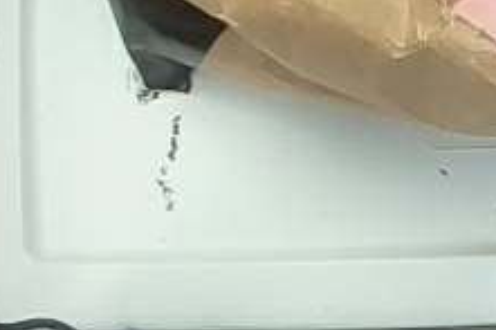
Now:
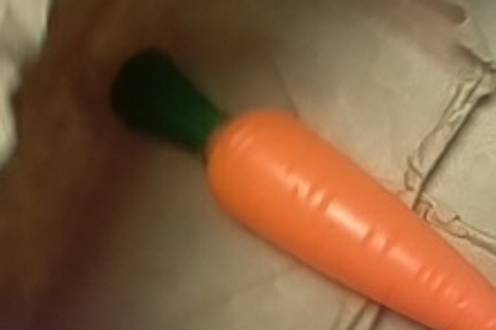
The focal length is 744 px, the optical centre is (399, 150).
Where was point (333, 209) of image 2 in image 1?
out of view
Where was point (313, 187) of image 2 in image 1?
out of view
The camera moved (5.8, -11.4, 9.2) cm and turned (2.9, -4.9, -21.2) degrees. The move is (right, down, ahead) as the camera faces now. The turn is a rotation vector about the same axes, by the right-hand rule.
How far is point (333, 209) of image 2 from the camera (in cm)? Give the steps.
Match in image 1: out of view, so can't triangulate
Depth ≈ 17.2 cm
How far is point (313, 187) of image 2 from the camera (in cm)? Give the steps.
Match in image 1: out of view, so can't triangulate
Depth ≈ 17.3 cm
